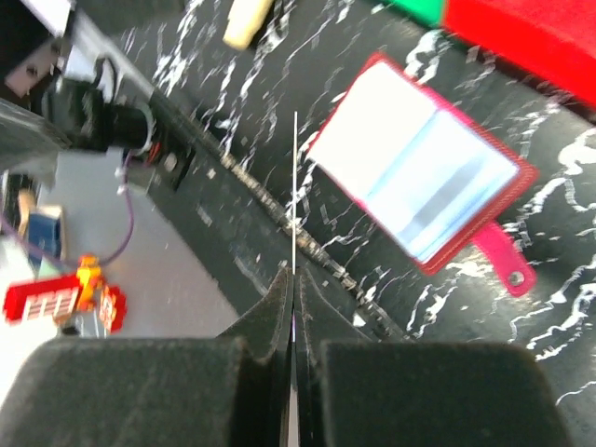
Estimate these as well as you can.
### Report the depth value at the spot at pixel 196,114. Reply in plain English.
Somewhere near 44.5 cm.

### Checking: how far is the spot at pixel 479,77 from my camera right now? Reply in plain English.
About 25.6 cm.

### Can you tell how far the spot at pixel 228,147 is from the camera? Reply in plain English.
I'd estimate 41.5 cm.

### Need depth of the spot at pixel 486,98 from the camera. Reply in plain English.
The camera is 25.4 cm from the spot at pixel 486,98.

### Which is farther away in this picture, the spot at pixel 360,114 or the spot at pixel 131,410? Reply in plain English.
The spot at pixel 360,114 is the farther one.

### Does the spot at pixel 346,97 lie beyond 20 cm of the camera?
yep

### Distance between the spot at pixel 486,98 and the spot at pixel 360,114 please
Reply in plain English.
Estimated: 9.4 cm.

